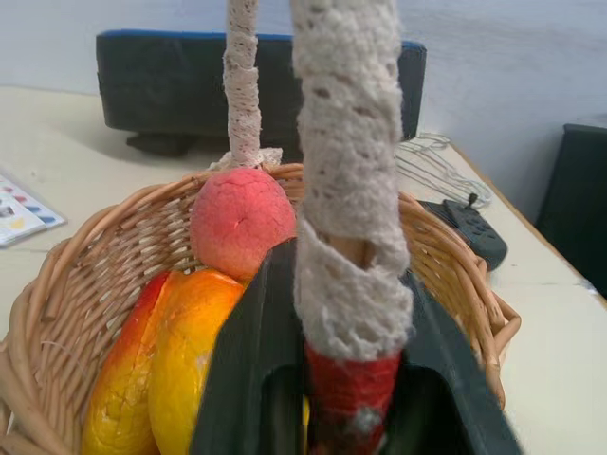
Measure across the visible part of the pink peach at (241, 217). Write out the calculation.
Real span ≈ 5.2 cm
Edge pixels: (200, 259), (276, 182)
Span in pixels = √((276 − 200)² + (259 − 182)²) = 108 px
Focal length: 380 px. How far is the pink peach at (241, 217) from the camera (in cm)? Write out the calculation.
Distance from the camera = focal length × real span ÷ span in pixels = 380 × 5.2 ÷ 108 = 18.3 cm
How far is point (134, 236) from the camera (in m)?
0.214
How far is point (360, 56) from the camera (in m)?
0.054
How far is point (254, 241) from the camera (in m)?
0.172
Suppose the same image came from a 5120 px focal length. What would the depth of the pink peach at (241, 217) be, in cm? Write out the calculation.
Distance from the camera = focal length × real span ÷ span in pixels = 5120 × 5.2 ÷ 108 = 246.5 cm
